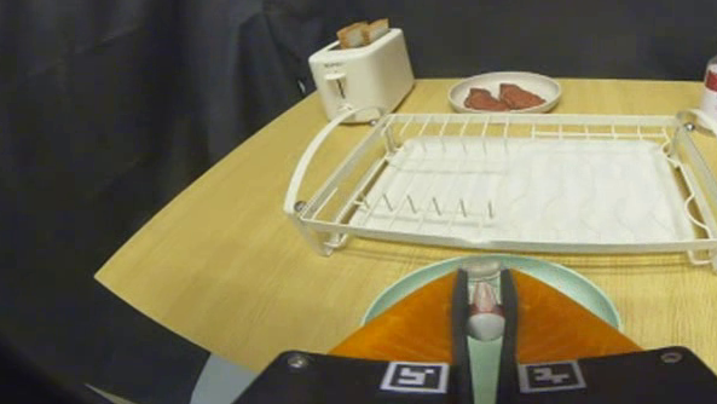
Q: the spot at pixel <439, 133> vs the spot at pixel <160, 1>, which is further away
A: The spot at pixel <160, 1>.
Q: Give me the direct distance from the emptied dish rack at <522, 185> to the spot at pixel <716, 355>. [cm] A rough figure will do.
A: 31 centimetres.
Q: the depth at the spot at pixel <712, 122> in cm? A rough figure will do.
A: 25 centimetres.
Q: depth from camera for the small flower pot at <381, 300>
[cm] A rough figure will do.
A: I can't answer that: there isn't a small flower pot in the photo.
